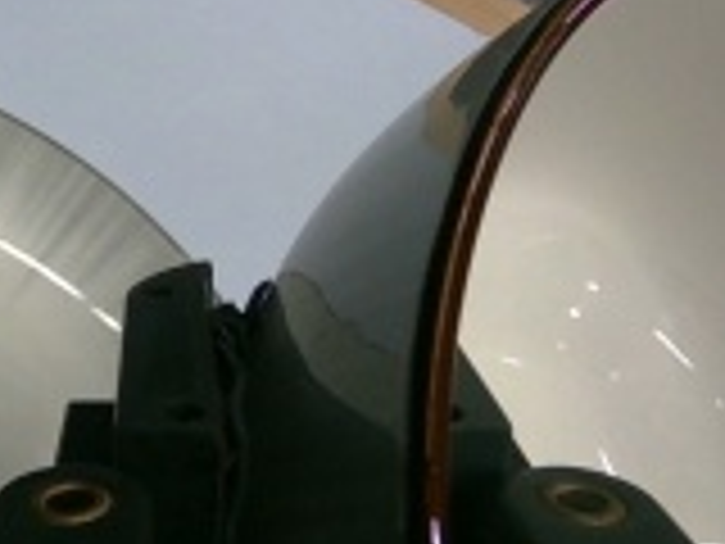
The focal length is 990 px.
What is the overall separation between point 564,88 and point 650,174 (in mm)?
31

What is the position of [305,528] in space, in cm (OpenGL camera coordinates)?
(-0.5, -2.2, -8.5)

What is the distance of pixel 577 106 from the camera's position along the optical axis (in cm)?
16.2

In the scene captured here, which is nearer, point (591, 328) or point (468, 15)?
point (591, 328)

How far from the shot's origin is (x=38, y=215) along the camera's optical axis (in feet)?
0.70

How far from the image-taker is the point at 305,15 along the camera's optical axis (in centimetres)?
39.6

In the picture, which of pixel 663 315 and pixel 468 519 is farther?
pixel 663 315

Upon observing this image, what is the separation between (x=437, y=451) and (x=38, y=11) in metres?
0.25

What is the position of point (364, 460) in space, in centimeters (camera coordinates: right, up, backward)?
(0.0, -1.5, -8.1)

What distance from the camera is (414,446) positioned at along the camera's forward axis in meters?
0.08

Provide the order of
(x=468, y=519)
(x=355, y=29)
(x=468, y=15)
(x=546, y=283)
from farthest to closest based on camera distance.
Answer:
(x=468, y=15), (x=355, y=29), (x=546, y=283), (x=468, y=519)

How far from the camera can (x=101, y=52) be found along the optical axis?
0.30 metres

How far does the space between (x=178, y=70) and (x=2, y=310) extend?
136 mm

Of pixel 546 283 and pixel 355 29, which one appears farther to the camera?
pixel 355 29

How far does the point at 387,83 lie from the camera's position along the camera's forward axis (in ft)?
1.35

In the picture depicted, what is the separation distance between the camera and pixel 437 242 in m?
0.08

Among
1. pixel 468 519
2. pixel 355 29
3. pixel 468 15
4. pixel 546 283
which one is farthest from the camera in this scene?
pixel 468 15

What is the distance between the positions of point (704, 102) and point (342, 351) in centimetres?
9.9

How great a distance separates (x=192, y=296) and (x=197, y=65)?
23.4cm

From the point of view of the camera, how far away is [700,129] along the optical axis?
0.17 metres

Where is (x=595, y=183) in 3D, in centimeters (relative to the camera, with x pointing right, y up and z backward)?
(3.8, 1.5, -17.8)

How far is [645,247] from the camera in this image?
186mm

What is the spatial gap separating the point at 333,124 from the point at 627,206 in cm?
19.7
